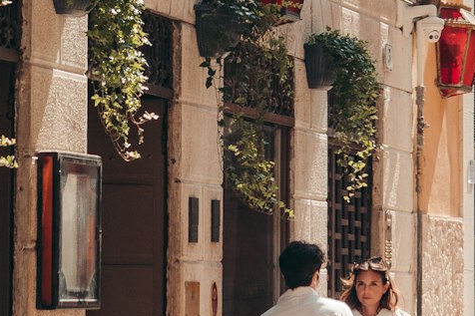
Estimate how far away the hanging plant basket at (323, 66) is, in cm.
1194.5
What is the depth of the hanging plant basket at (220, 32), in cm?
1037.5
